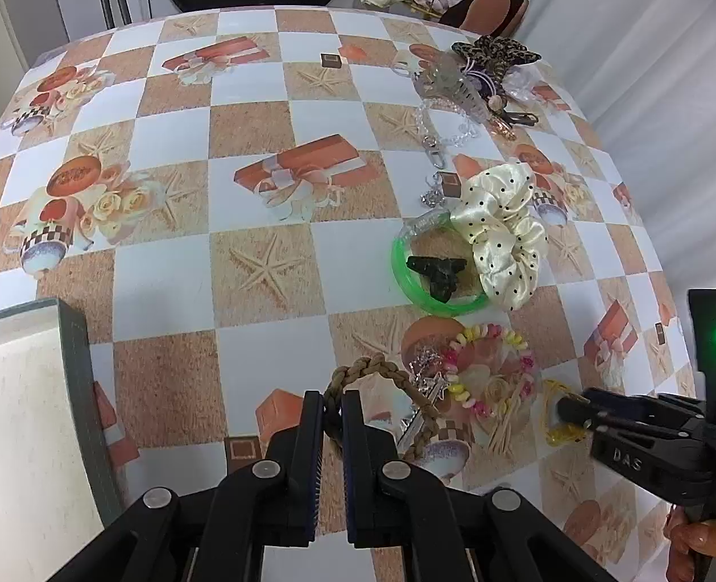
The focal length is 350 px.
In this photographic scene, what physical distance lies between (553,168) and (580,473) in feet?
0.986

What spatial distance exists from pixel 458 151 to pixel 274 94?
16.7cm

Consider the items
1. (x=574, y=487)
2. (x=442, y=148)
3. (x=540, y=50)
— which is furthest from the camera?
(x=540, y=50)

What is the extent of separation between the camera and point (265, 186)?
0.229 metres

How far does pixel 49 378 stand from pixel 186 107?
0.754ft

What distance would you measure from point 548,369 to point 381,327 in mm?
137

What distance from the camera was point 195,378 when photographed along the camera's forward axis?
17.5 cm

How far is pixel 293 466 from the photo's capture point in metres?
0.074

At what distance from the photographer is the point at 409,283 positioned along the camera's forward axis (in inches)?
8.60

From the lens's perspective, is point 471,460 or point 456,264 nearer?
point 471,460

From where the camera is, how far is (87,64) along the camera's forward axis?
233mm

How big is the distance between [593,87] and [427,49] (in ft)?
1.426

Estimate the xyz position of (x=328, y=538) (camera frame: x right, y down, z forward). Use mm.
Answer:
(-14, 137, 160)

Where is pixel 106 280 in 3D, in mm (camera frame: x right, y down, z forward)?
(-156, -9, 179)

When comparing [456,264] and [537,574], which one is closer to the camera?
[537,574]

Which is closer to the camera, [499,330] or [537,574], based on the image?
[537,574]

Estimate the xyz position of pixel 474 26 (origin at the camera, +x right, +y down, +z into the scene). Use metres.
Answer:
(0.275, -0.602, 0.599)

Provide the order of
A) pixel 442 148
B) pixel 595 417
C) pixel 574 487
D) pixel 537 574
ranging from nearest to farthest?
pixel 537 574
pixel 595 417
pixel 574 487
pixel 442 148

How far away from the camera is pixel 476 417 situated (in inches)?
8.14

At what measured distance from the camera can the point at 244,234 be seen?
0.213 m

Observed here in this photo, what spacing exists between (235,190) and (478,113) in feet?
0.831

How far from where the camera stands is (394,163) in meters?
0.263

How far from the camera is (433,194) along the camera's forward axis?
26.1cm
